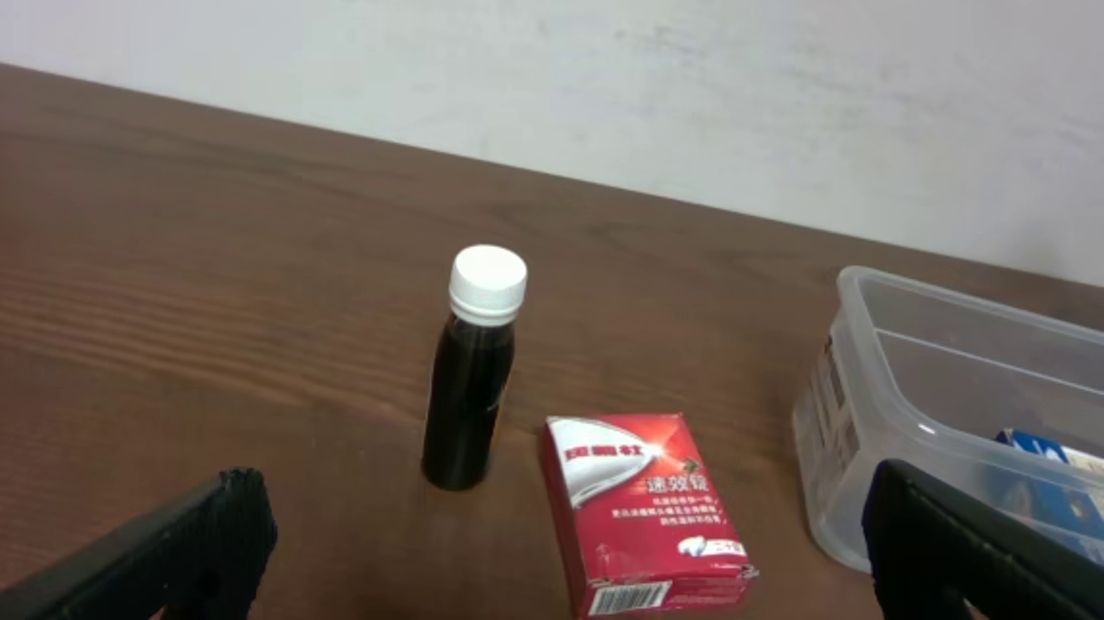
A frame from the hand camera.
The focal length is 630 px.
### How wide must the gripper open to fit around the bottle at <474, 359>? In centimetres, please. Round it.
3 cm

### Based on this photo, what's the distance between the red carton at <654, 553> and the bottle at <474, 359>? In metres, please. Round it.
0.10 m

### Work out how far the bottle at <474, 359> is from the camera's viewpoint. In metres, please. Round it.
0.25 m

